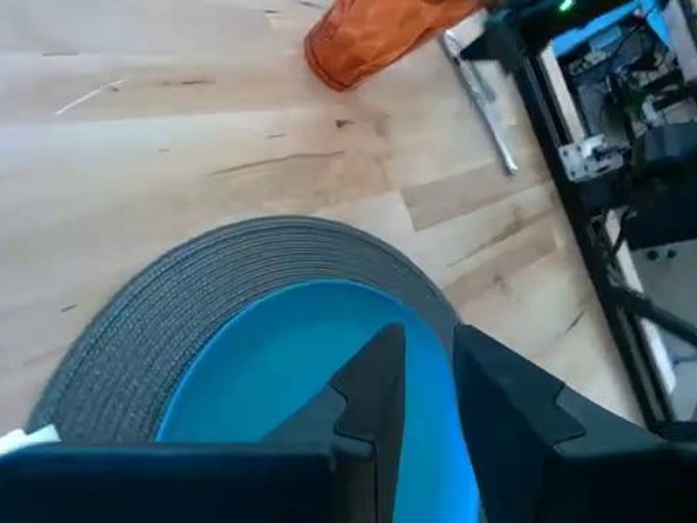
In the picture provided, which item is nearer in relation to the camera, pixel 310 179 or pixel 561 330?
pixel 310 179

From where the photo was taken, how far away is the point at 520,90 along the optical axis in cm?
66.7

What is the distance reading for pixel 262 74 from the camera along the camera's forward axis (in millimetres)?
385

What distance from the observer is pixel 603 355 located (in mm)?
633

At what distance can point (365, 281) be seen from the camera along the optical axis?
1.295 feet

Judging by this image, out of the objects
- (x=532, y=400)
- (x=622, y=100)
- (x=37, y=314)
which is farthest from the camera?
(x=622, y=100)

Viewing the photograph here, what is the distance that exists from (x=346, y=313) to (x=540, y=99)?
49.7 centimetres

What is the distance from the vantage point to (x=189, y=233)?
0.316 meters

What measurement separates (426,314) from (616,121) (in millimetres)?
3028

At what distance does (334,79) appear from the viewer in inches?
16.61

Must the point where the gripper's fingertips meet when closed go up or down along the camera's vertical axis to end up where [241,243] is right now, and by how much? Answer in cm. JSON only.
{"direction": "up", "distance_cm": 3.3}

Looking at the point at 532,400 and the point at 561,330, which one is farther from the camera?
the point at 561,330

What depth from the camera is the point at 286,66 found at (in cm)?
40.4

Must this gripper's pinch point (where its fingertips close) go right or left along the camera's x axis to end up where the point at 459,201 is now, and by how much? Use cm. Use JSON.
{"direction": "right", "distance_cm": 10.4}

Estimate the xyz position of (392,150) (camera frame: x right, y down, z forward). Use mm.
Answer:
(44, -109, 461)

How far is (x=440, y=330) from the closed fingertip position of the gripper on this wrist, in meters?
0.337

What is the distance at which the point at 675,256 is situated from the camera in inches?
133.55

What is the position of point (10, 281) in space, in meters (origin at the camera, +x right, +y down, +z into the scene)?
(-0.173, 0.010, 0.253)

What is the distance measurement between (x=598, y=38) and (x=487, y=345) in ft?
8.315

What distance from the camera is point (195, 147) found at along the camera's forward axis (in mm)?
334

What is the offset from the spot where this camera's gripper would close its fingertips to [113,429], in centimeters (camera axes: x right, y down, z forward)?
(-14.4, 7.0, 15.2)

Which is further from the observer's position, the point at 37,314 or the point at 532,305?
the point at 532,305

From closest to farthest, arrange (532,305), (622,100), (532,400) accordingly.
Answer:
(532,400), (532,305), (622,100)

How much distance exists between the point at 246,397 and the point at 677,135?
57.3 centimetres

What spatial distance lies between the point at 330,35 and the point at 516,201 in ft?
1.051

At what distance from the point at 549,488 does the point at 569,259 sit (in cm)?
65.0

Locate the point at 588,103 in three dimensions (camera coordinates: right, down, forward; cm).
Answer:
(148.4, -97.3, 279.4)
